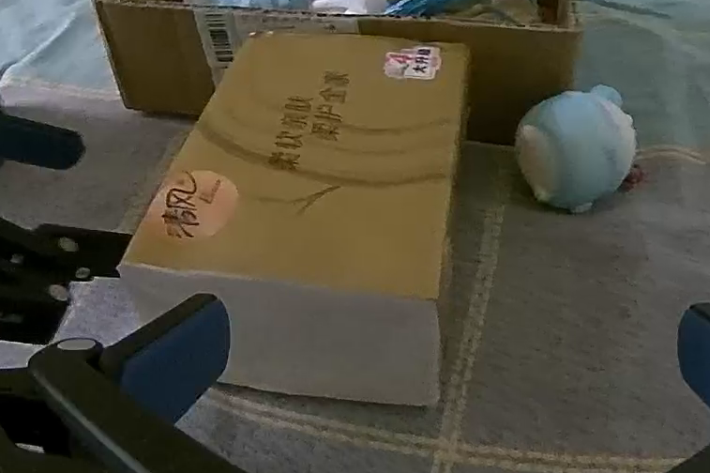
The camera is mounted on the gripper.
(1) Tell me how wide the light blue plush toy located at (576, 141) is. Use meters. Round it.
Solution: Just about 0.05 meters.
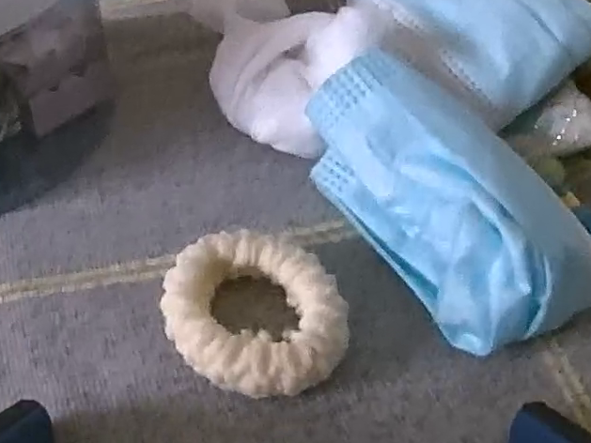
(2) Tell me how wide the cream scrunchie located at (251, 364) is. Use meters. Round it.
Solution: Just about 0.05 meters.
